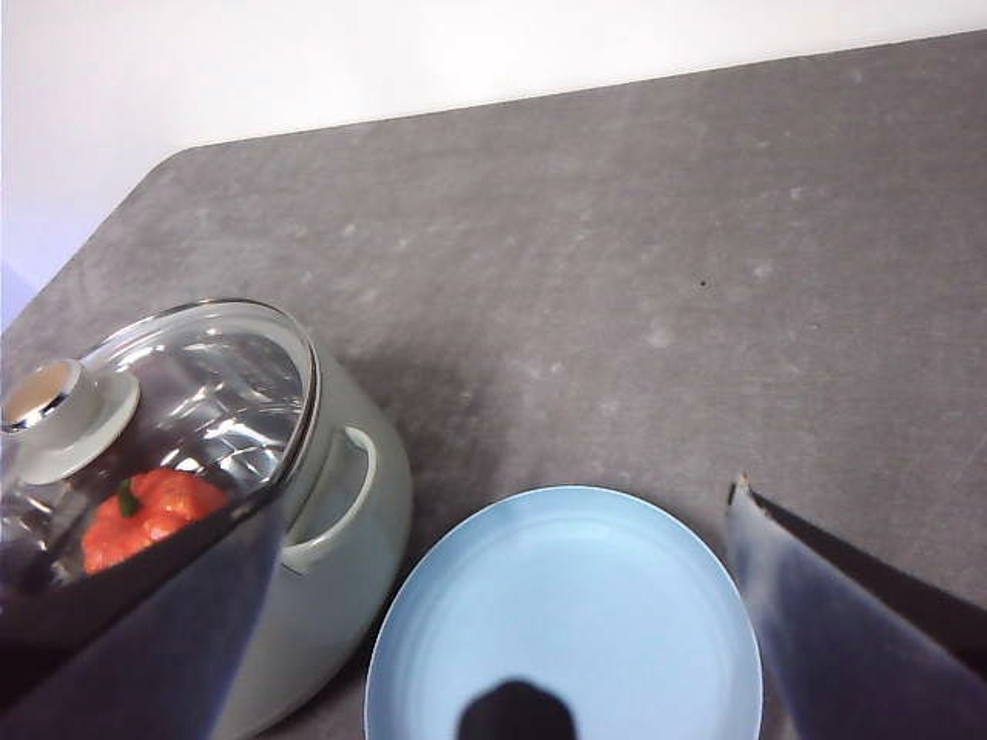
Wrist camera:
Which side of the photo is the lid at column 204, row 389 not on, left or right? right
Would nudging the lid at column 204, row 389 a little to the right in the camera's view make the gap between the lid at column 204, row 389 and the gripper smaller or larger? smaller
